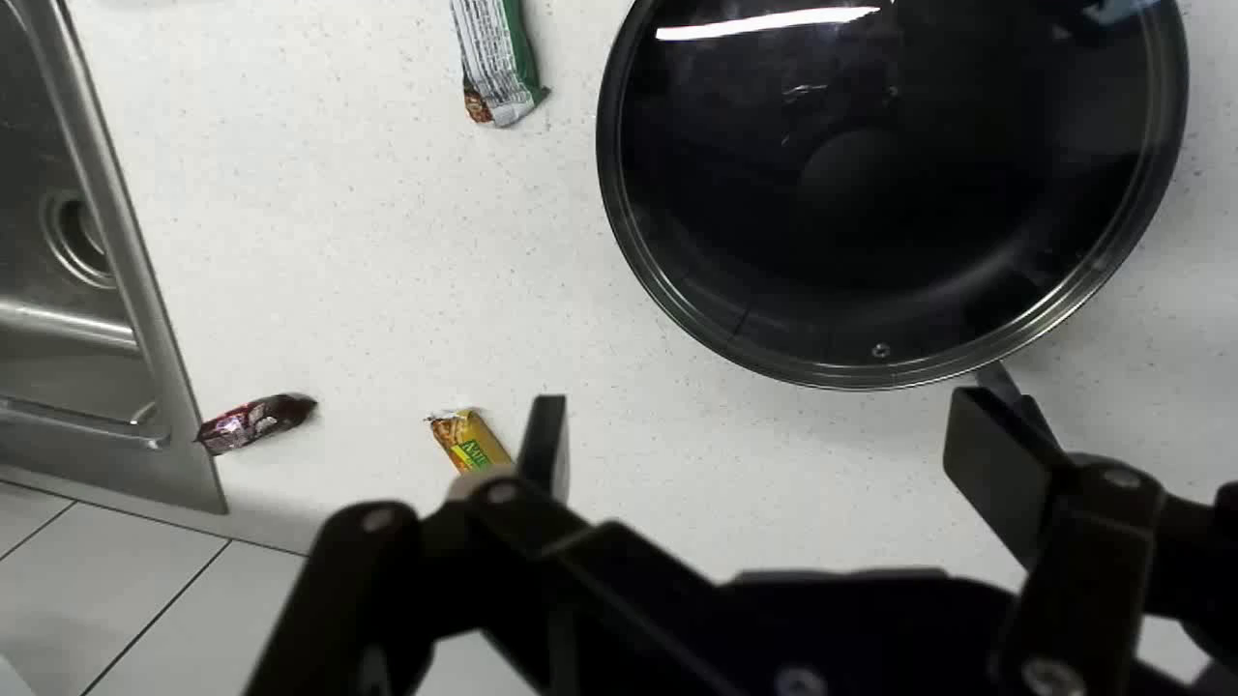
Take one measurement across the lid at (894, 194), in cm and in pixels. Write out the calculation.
Physical size ~ 27.6 cm
Edges: (604, 194), (1161, 194)
Apparent size = 1161 - 604 = 557 px
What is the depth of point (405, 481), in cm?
65.8
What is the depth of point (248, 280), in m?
0.581
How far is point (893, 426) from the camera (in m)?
0.508
